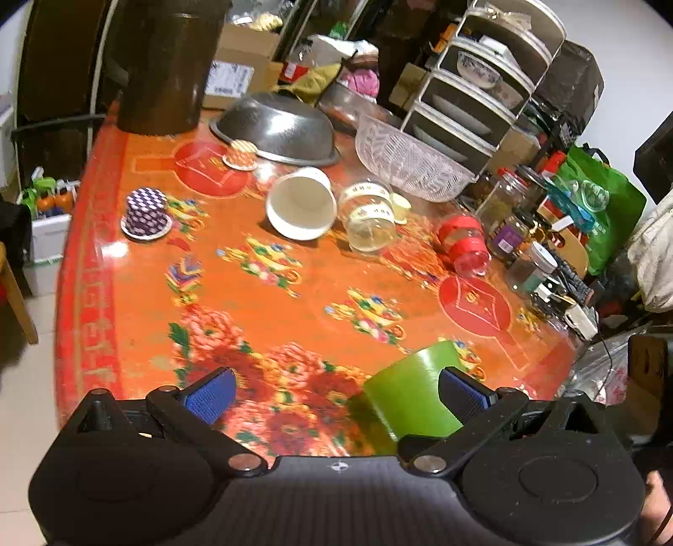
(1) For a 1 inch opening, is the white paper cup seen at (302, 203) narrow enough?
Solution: no
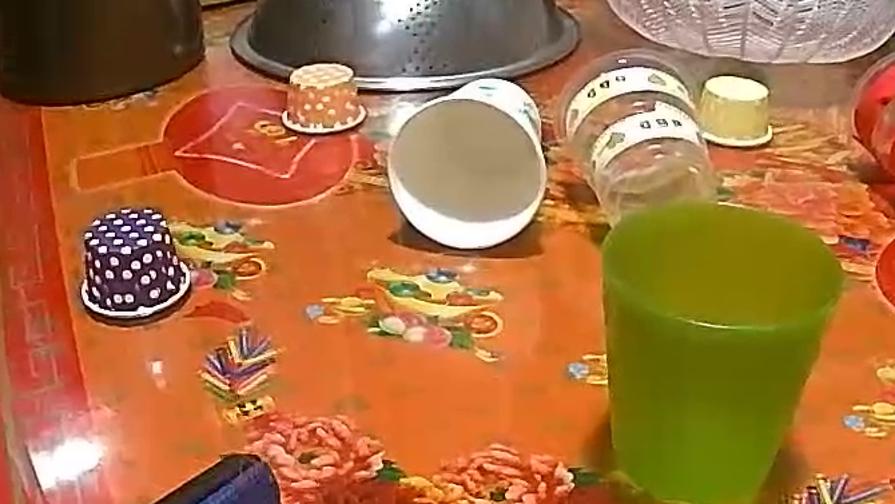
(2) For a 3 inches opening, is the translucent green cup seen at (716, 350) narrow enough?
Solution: yes
